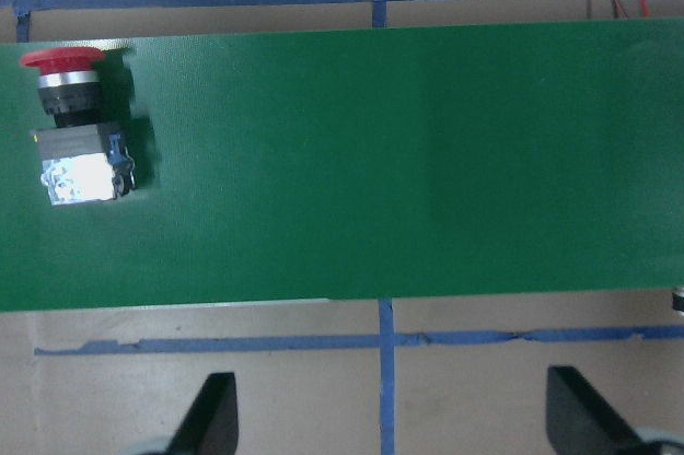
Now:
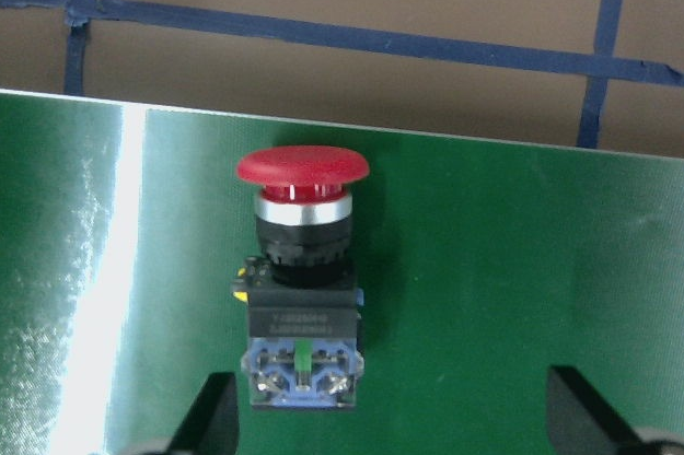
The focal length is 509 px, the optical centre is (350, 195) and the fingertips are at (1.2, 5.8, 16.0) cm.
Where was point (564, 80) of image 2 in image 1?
[356, 6]
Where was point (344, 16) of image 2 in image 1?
out of view
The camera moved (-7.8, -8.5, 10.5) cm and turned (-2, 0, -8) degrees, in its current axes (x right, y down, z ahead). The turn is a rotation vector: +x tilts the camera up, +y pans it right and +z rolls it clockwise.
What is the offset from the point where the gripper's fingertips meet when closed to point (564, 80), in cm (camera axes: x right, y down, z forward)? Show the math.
In image 1: (356, 6)
Lens distortion: small
Corrected for the turn = (356, 6) rotated by (2, 0, 8) degrees = (384, -12)
Parallax in x = 384 - 564 = -180 px
Pixels from centre = 384 - 350 = 34 px
Depth = (focal length × move right - pixels from centre × move ahead) / parallax = (509 × (-7.8) - 34 × 10.5) / (-180) = (-3970.2 - 357) / (-180) = -4327.2 / (-180) = 24.0 cm
Right of the camera = (x - centre x) × depth / focal length = (564 - 350) × 24.0 / 509 = 10.1 cm
Down from the camera = (y - centre y) × depth / focal length = (80 - 195) × 24.0 / 509 = -5.4 cm
From the fingertips = (right, down, depth) - fingertips = (10.1, -5.4, 24.0) - (1.2, 5.8, 16.0) = (8.9, -11.2, 8.0) cm
Would closing now pinch that exact spot? no
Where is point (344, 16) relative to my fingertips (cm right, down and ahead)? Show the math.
In image 1: out of view, so can't triangulate
Depth by eye ≈ 23.6 cm
Right of the camera = (x - centre x) × depth / focal length = (344 - 350) × 23.6 / 509 = -0.3 cm
Down from the camera = (y - centre y) × depth / focal length = (16 - 195) × 23.6 / 509 = -8.3 cm
From the fingertips = (right, down, depth) - fingertips = (-0.3, -8.3, 23.6) - (1.2, 5.8, 16.0) = (-1.5, -14.1, 7.6) cm
Would closing now pinch that exact spot? no
